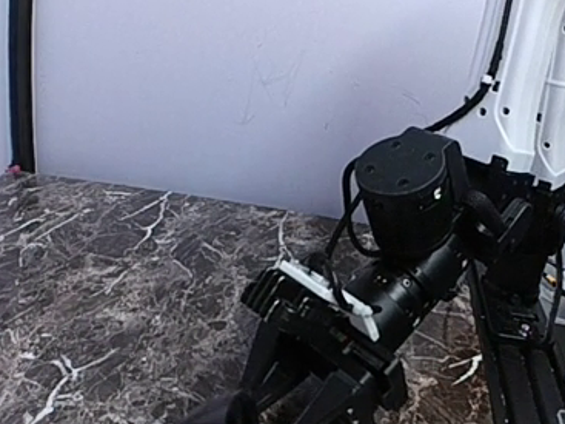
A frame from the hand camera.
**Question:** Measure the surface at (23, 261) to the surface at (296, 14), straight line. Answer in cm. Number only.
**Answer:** 47.2

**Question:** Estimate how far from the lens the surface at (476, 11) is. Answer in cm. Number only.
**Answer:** 64.5

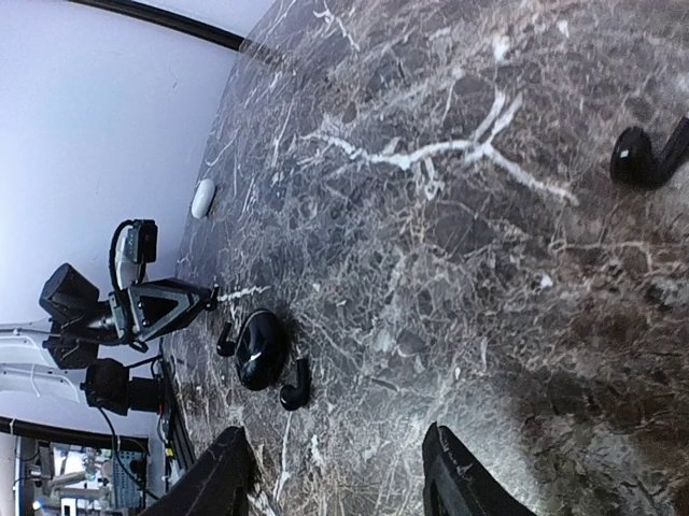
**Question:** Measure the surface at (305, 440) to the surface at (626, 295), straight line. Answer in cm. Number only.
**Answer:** 17.7

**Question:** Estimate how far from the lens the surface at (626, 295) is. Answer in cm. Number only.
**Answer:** 7.7

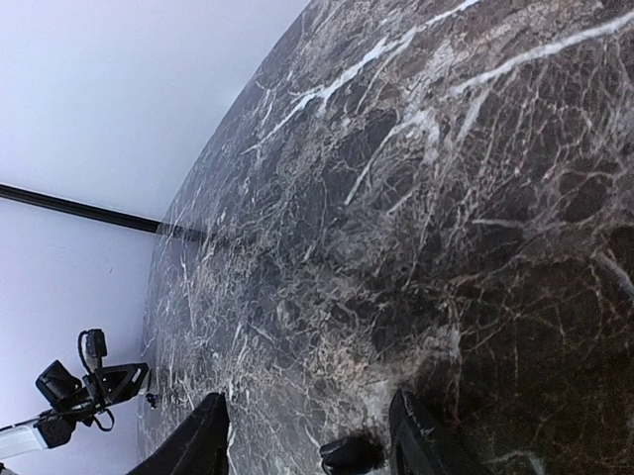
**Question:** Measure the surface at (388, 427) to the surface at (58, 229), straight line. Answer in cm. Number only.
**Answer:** 100.9

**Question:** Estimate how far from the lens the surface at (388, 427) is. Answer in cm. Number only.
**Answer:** 10.1

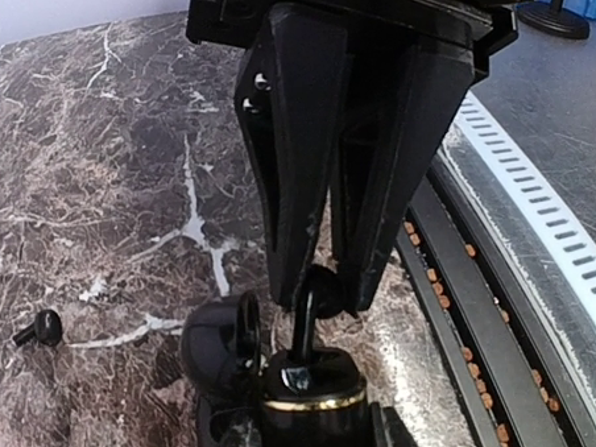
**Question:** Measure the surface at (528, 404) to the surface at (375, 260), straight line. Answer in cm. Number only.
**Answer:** 12.9

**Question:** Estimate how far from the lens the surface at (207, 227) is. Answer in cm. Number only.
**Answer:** 26.4

